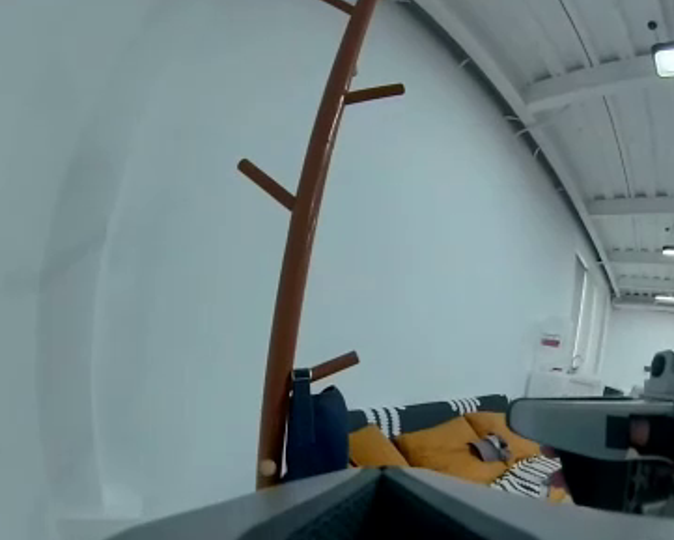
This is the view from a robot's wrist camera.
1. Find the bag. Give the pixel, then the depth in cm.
(314, 430), 26.7 centimeters
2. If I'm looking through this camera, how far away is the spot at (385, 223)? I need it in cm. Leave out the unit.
107.6
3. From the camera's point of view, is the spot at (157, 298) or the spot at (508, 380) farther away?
spot at (508, 380)
